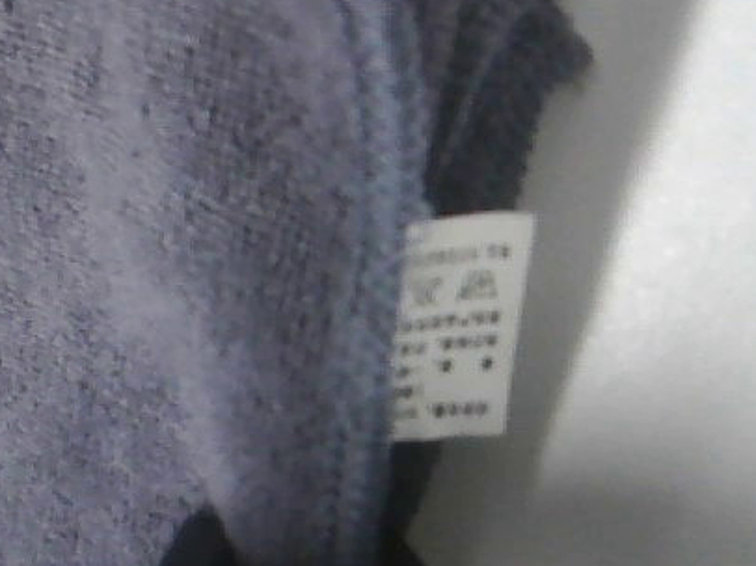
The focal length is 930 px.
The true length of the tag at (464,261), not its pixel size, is 2.3 cm.
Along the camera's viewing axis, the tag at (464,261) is 9.0 cm out.
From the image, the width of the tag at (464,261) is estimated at 1.2 cm.
